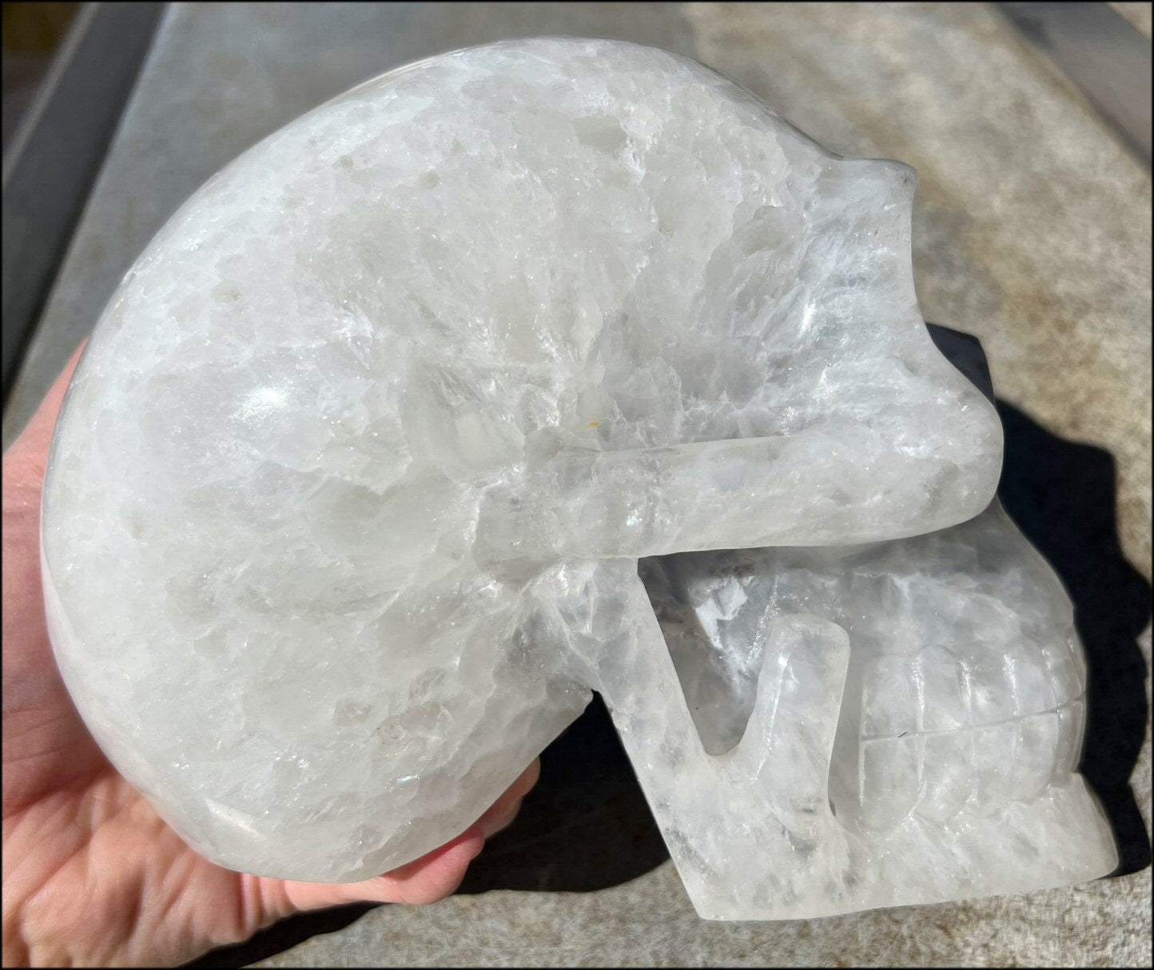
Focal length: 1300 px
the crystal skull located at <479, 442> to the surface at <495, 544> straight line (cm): 1.8
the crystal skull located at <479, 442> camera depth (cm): 22.4
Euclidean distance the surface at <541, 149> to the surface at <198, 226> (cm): 6.1
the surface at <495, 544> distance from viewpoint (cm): 22.8
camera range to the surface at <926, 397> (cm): 22.4
